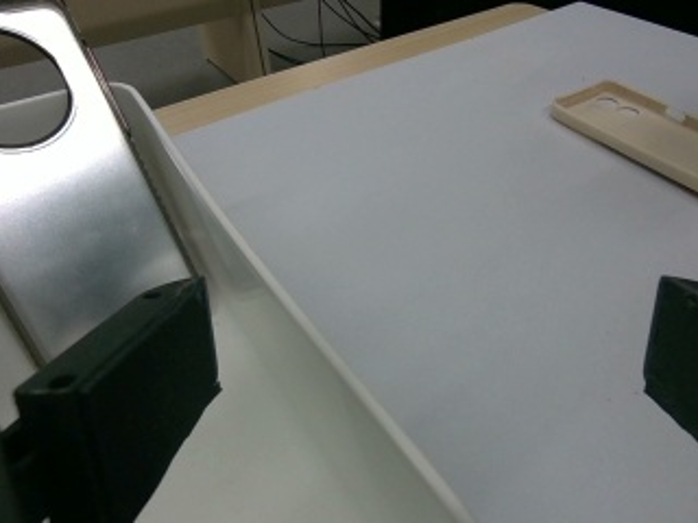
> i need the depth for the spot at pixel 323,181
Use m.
0.33
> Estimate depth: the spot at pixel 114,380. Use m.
0.07
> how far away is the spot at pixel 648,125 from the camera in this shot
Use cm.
37
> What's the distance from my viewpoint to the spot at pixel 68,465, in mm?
63
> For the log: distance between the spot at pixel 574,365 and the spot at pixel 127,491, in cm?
21
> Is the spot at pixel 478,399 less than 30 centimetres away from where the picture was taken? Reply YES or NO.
YES
